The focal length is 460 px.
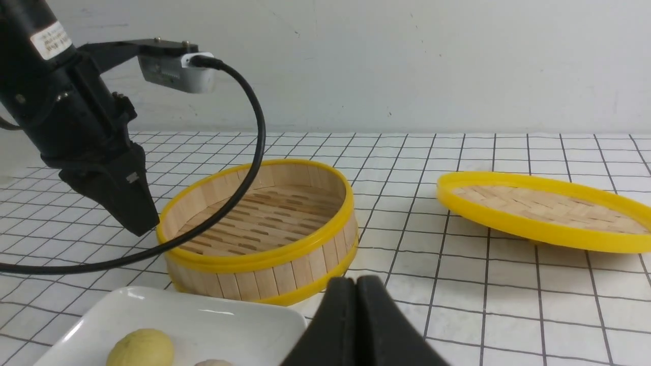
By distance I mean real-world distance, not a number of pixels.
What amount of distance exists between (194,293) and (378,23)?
20.52 inches

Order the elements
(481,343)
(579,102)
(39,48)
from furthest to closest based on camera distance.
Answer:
(579,102)
(481,343)
(39,48)

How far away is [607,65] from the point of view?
2.265 feet

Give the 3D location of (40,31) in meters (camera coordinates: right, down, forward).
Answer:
(-0.173, -0.094, 0.271)

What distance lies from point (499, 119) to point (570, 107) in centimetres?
10.8

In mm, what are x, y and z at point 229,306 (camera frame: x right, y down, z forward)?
(-101, 111, 444)

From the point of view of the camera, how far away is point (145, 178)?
354 millimetres

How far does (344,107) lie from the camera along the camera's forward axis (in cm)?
85.2

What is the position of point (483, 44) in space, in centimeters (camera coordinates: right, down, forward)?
(23.3, -23.1, 72.8)

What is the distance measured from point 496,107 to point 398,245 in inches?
14.30

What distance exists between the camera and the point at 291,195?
24.27 inches

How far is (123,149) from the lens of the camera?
331 mm

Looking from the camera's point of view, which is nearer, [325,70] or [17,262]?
[17,262]

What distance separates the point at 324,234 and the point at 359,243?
0.101 metres

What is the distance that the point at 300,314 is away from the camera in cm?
41.9

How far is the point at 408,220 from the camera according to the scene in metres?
0.587

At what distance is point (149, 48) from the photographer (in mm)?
342

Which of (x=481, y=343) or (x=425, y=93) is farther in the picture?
(x=425, y=93)

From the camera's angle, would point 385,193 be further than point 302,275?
Yes

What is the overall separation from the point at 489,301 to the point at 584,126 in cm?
44.4

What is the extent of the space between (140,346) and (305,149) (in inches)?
20.32

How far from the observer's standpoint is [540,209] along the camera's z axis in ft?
1.675

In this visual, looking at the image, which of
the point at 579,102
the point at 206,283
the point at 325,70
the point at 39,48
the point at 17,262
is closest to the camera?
the point at 39,48
